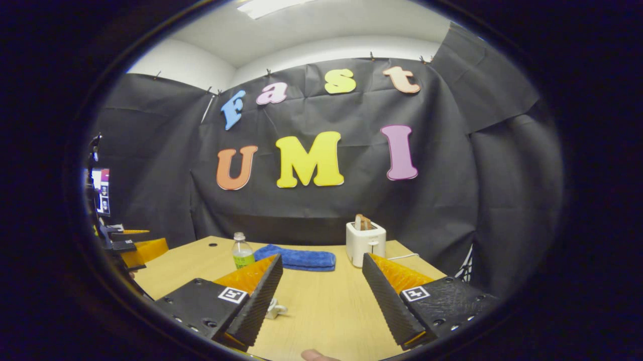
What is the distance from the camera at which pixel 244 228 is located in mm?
808

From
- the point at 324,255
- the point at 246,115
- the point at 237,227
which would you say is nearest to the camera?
the point at 324,255

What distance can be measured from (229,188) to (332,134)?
26.90 inches

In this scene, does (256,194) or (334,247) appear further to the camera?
(256,194)

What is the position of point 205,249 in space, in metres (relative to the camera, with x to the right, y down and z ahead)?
(-0.614, 0.386, 0.603)

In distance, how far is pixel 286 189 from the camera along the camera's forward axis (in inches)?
31.53

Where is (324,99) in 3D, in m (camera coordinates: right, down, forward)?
(0.006, -0.570, 0.828)

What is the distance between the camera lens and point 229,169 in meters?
0.868

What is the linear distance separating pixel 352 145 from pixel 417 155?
1.065 feet

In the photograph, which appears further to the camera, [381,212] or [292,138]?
[292,138]

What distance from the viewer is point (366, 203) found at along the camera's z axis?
2.386 ft

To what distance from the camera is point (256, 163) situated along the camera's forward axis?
2.772 ft

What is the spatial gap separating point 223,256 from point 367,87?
1.286 metres

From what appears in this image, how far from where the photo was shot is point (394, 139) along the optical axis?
68.8 cm

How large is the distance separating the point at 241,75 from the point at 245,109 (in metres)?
0.686

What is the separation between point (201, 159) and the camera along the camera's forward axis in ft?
2.949

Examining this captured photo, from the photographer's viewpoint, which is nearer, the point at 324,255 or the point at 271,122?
the point at 324,255

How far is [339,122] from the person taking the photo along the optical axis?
0.797 metres

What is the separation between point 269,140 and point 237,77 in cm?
108.8

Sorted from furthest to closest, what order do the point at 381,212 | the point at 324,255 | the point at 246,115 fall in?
the point at 246,115 → the point at 381,212 → the point at 324,255

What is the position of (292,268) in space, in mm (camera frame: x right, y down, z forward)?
(-116, 365, 524)

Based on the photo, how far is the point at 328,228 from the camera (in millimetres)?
755

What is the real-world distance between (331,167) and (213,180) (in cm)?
74.8
